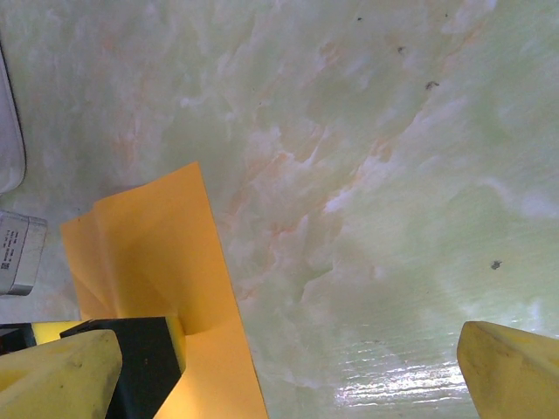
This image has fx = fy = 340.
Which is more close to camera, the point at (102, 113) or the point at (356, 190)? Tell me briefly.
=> That's the point at (356, 190).
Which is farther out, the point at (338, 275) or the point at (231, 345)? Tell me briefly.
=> Probably the point at (231, 345).
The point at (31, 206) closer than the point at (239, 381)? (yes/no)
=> no
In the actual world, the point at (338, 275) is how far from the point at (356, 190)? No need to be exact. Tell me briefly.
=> 42 mm
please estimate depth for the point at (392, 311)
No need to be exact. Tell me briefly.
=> It's 150 mm away.
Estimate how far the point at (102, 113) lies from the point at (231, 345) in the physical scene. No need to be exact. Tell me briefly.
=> Around 188 mm, point to point.
